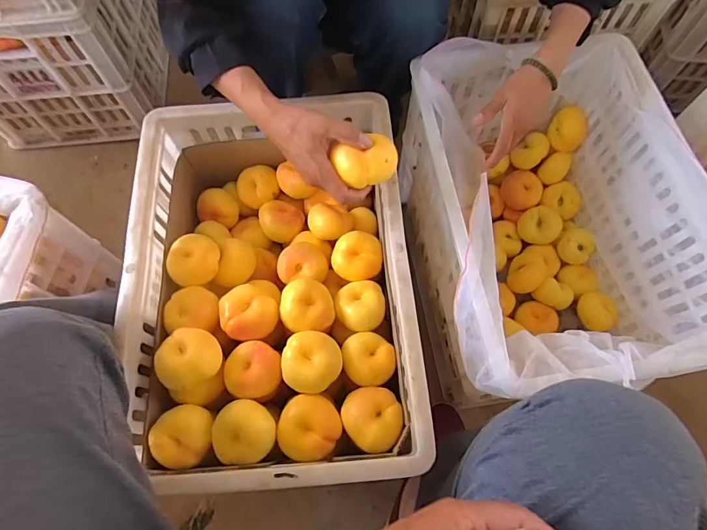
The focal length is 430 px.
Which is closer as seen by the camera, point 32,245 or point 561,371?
point 561,371

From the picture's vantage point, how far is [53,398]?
1.003 feet

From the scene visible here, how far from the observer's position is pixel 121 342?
19.08 inches

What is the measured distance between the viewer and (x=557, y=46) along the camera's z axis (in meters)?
0.558

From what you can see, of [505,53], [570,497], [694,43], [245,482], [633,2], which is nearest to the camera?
[570,497]

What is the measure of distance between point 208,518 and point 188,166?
563 millimetres

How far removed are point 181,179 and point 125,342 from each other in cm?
28.5

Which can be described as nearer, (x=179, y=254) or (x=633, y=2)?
(x=179, y=254)

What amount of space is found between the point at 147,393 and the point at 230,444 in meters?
0.121

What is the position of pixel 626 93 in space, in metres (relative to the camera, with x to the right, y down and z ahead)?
(0.412, -0.260, 0.640)

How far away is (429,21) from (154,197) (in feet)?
1.475

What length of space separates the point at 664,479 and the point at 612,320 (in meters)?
0.527

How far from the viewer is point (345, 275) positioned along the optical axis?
0.607 metres

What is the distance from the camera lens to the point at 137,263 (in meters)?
0.528

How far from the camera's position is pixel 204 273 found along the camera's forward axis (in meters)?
0.586

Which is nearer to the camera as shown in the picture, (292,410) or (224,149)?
(292,410)

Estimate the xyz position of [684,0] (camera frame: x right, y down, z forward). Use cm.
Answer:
(63.1, -50.4, 80.8)

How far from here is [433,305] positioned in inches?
29.73

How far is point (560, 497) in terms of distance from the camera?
0.288m

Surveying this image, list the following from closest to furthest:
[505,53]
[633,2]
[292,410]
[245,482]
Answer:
[245,482] < [292,410] < [505,53] < [633,2]

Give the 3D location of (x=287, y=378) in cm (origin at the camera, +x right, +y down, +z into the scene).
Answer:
(-8.1, 13.8, 52.0)

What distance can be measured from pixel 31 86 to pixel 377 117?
694 millimetres

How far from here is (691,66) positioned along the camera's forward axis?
844mm
